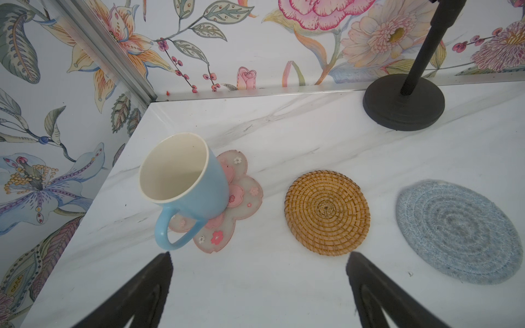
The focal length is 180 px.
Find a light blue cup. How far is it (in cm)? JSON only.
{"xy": [181, 173], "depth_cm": 25.5}
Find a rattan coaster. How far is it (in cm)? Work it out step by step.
Pixel: (327, 213)
Opposite edges: (285, 213), (369, 213)
Apparent span = 369 - 285 = 84 px
True span ≈ 10.6 cm
Distance from the camera = focal length × true span / apparent span = 180 × 10.6 / 84 = 22.7 cm
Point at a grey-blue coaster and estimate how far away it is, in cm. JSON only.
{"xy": [458, 231], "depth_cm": 20.5}
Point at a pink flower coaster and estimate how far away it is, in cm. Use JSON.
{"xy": [212, 238], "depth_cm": 25.9}
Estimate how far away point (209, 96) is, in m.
0.455
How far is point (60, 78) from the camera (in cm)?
33.2
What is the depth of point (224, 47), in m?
0.371
